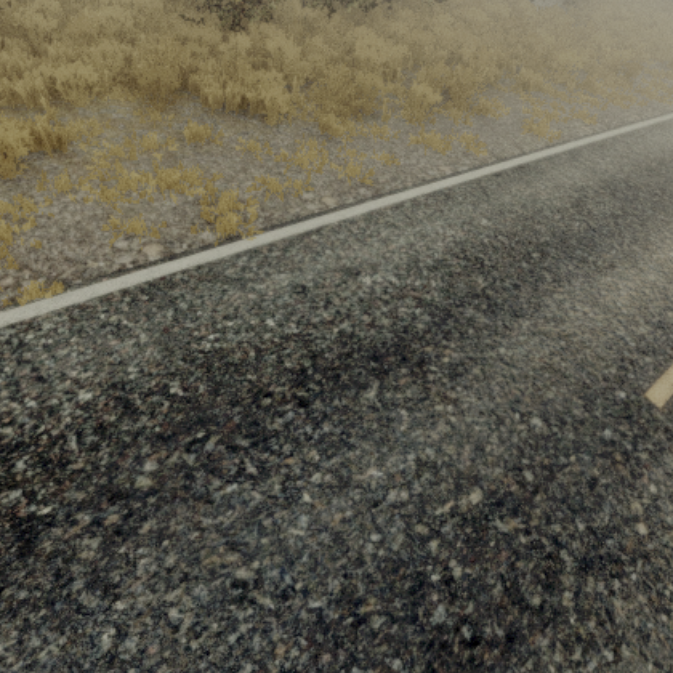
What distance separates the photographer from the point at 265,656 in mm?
3020

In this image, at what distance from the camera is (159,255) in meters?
5.04

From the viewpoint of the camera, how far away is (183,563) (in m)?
3.20

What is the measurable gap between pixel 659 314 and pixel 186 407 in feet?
17.8

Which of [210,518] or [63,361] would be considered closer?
[210,518]

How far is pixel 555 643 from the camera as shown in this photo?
3.46 meters

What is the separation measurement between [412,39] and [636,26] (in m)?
11.5

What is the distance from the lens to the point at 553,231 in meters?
6.82

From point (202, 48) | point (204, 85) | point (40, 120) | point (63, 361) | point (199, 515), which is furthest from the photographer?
point (202, 48)

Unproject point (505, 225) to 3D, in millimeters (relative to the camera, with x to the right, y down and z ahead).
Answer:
(2219, -1489, 6659)

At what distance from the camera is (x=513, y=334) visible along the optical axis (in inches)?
206

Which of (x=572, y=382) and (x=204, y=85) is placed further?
(x=204, y=85)

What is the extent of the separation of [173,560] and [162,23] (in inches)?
331

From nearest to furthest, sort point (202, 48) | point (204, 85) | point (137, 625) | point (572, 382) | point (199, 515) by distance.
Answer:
point (137, 625) < point (199, 515) < point (572, 382) < point (204, 85) < point (202, 48)

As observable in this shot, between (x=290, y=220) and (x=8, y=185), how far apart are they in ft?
9.84

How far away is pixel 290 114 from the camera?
7509mm

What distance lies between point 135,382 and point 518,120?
9005 mm

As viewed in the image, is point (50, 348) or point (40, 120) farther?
point (40, 120)

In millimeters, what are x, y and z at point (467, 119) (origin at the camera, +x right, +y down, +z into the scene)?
(2355, -3948, 8925)

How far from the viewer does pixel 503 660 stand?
3.32 metres

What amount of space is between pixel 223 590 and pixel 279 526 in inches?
19.4

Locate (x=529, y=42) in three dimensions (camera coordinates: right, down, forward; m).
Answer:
(4.95, -7.57, 12.47)

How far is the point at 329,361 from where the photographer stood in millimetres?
4464
